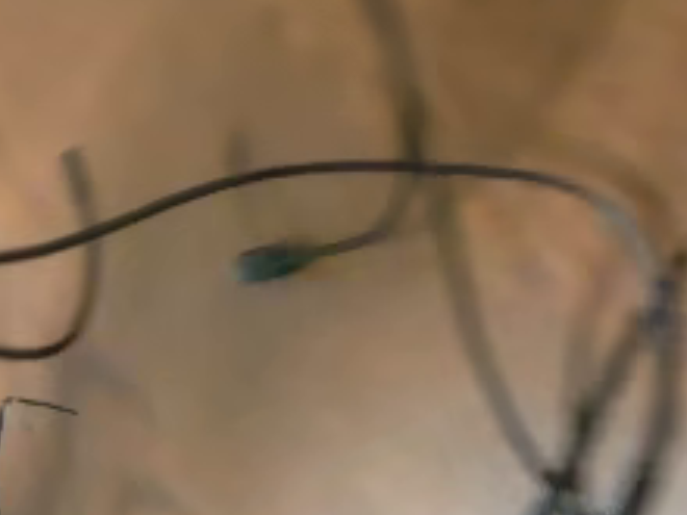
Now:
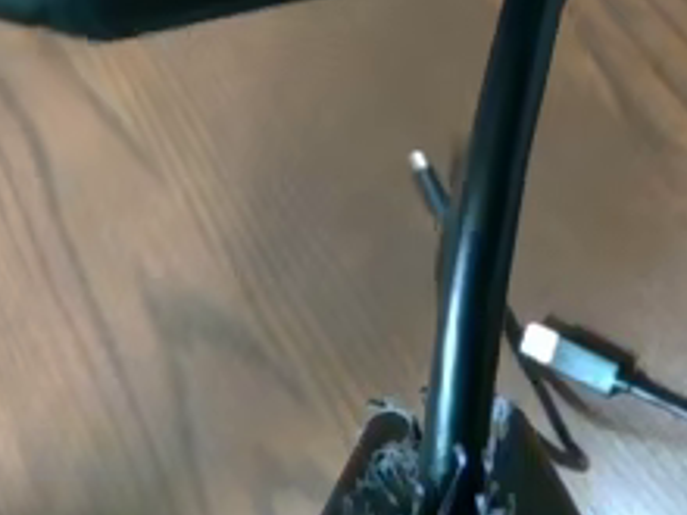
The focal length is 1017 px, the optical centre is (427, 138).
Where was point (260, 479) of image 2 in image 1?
[120, 498]
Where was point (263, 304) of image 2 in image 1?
[131, 346]
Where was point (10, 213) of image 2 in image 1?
out of view
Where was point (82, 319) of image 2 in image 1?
[0, 373]
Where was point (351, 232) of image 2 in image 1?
[197, 277]
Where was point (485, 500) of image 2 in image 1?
on the gripper
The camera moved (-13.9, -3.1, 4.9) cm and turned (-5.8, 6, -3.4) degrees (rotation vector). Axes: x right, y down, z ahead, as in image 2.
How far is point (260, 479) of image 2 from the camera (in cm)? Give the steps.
Match in image 1: (120, 498)
Lens distortion: small
Without the rotation = (120, 498) rotated by (5.8, -6, 3.4) degrees = (-8, 375)
Parallax in x = -8 - 260 = -268 px
Pixels from centre = -8 - 427 = -435 px
Depth = (focal length × move right - pixels from centre × move ahead) / parallax = (1017 × (-13.9) - (-435) × 4.9) / (-268) = (-14136.3 - (-2131.5)) / (-268) = -12004.8 / (-268) = 44.8 cm
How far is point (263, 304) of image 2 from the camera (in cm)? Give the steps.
Match in image 1: (131, 346)
Lens distortion: small
Without the rotation = (131, 346) rotated by (5.8, -6, 3.4) degrees = (8, 225)
Parallax in x = 8 - 263 = -255 px
Pixels from centre = 8 - 427 = -419 px
Depth = (focal length × move right - pixels from centre × move ahead) / parallax = (1017 × (-13.9) - (-419) × 4.9) / (-255) = (-14136.3 - (-2053.1)) / (-255) = -12083.2 / (-255) = 47.4 cm
